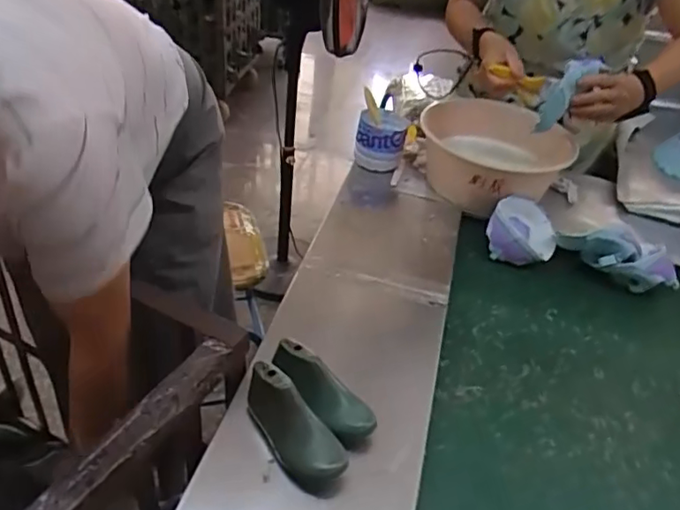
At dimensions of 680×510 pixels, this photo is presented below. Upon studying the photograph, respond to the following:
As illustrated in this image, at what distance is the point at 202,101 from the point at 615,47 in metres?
0.843

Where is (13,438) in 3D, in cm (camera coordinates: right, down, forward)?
(-66.1, 37.3, 119.5)

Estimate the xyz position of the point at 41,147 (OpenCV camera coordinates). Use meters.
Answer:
(-0.267, -0.096, 0.528)

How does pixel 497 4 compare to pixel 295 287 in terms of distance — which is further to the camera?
pixel 497 4

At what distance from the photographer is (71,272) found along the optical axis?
0.621 meters

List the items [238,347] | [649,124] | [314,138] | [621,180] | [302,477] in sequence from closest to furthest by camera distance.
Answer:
[302,477]
[238,347]
[621,180]
[649,124]
[314,138]

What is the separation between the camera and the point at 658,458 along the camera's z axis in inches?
29.87

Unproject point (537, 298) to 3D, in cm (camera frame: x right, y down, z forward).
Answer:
(33.0, 7.3, 98.7)

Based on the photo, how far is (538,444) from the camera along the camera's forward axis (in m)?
0.754

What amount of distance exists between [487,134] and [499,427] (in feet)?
2.308

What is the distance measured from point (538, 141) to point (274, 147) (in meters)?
1.839

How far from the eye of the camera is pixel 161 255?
978 millimetres

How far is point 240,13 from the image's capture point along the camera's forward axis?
105.93 inches

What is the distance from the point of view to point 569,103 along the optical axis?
96.2 cm

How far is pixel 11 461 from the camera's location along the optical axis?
3.790ft

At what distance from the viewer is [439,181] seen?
1166 mm

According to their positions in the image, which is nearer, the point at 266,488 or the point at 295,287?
the point at 266,488

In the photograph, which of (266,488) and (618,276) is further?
(618,276)

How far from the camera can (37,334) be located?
114.9 cm

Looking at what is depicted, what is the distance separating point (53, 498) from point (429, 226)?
748 mm

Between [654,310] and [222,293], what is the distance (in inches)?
29.50

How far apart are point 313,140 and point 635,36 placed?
1835mm

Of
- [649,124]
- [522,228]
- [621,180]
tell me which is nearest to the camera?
[522,228]
